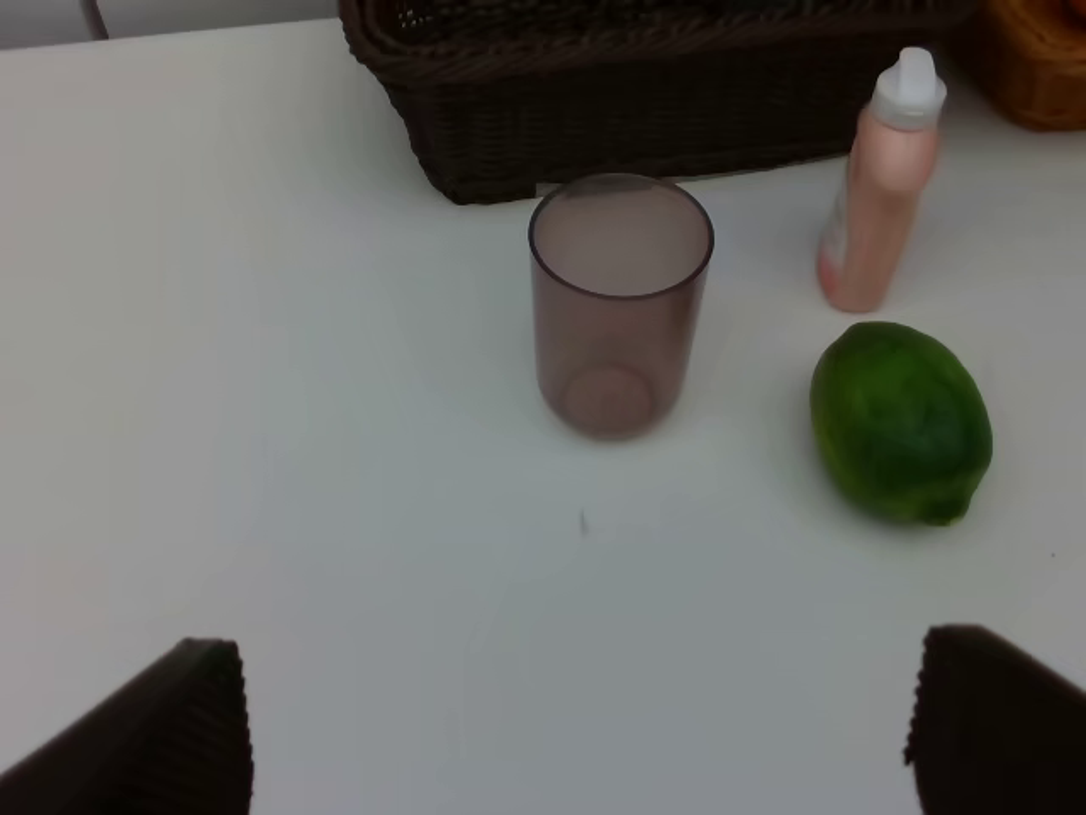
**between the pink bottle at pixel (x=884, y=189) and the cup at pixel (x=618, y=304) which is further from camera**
pink bottle

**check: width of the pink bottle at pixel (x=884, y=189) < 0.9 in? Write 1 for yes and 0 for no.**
0

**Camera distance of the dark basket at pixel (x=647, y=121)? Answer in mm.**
525

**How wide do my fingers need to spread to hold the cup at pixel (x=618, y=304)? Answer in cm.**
6.7

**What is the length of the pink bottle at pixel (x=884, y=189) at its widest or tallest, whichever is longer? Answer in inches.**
5.1

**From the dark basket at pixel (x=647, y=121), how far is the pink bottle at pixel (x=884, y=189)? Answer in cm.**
13.1

